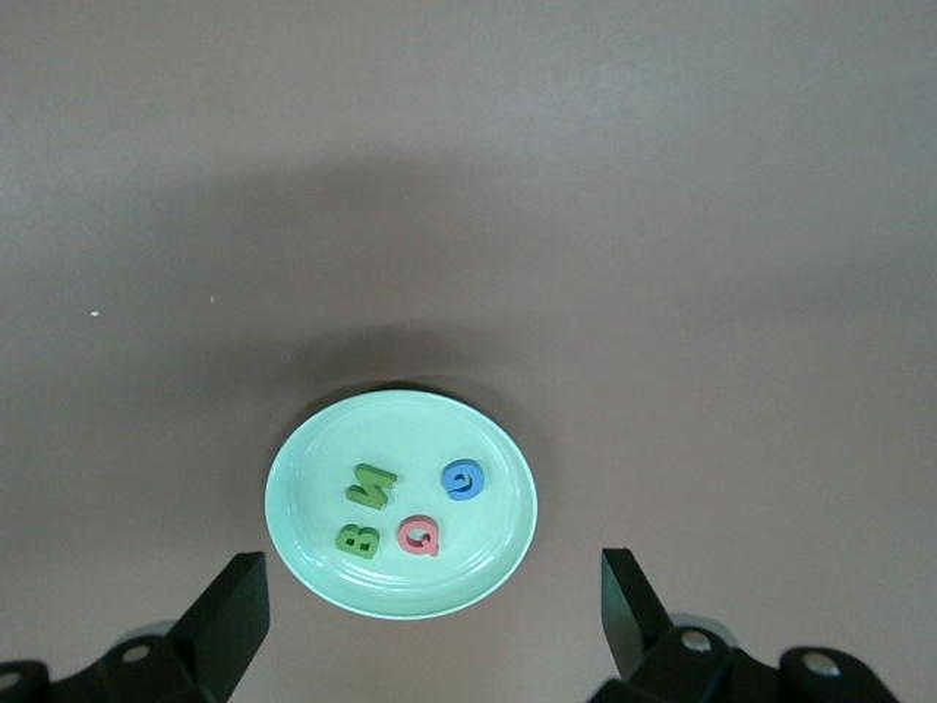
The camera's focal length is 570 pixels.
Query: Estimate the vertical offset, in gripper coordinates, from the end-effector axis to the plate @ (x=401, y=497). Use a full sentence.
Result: The TCP, moving up or down in the end effector's frame to center on the plate @ (x=401, y=497), needs to go 81 mm down.
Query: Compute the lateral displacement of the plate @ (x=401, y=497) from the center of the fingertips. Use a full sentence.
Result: The left-right offset of the plate with respect to the end effector is 40 mm to the left.
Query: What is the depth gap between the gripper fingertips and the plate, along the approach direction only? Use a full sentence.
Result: The forward offset of the plate from the gripper's fingertips along the tool axis is 263 mm.
